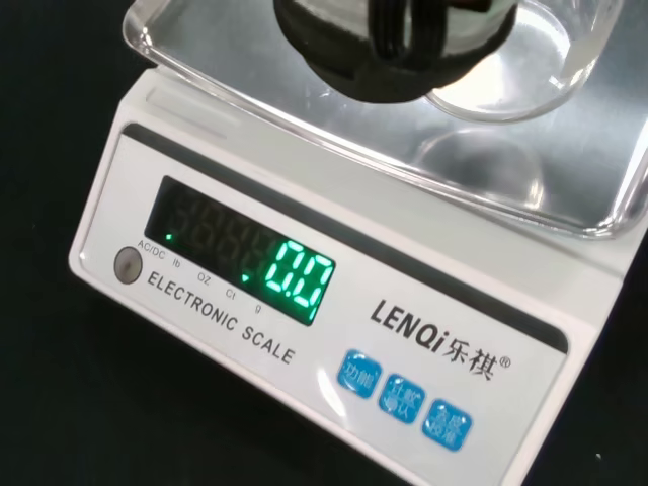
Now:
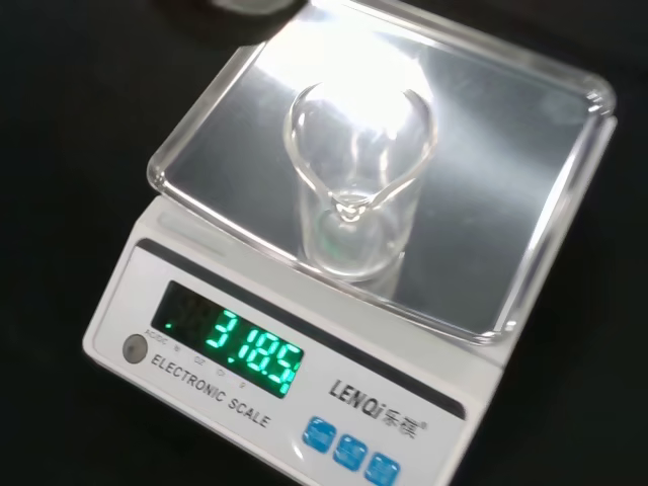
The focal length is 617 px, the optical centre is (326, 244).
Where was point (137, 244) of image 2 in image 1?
[122, 131]
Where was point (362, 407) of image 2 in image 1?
[416, 336]
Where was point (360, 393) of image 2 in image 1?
[413, 317]
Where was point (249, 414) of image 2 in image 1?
[268, 347]
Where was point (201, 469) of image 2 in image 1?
[215, 417]
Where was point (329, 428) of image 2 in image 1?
[372, 366]
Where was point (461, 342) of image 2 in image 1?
[564, 243]
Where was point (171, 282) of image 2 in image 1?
[166, 179]
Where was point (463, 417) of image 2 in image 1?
[563, 349]
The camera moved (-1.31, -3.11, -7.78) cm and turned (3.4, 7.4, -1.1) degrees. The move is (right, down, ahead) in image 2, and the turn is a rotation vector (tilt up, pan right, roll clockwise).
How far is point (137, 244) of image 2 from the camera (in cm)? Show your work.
Same point in image 1: (122, 131)
Lens distortion: small
Without the rotation = (122, 131) rotated by (-3.4, -7.4, 1.1) degrees = (34, 159)
Parallax in x = 34 - 137 = -103 px
Pixels from centre = 34 - 326 = -292 px
Depth = (focal length * move right - pixels from centre * move ahead) / parallax = (617 * (-1.31) - (-292) * (-7.78)) / (-103) = (-808.27 - 2271.76) / (-103) = -3080.03 / (-103) = 29.9 cm
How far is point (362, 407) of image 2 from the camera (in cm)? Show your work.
Same point in image 1: (416, 336)
Lens distortion: small
Without the rotation = (416, 336) rotated by (-3.4, -7.4, 1.1) degrees = (334, 374)
Parallax in y = 374 - 407 = -33 px
Pixels from centre = 374 - 244 = 130 px
Depth = (focal length * move down - pixels from centre * move ahead) / parallax = (617 * (-3.11) - 130 * (-7.78)) / (-33) = (-1918.87 - (-1011.4)) / (-33) = -907.47 / (-33) = 27.5 cm
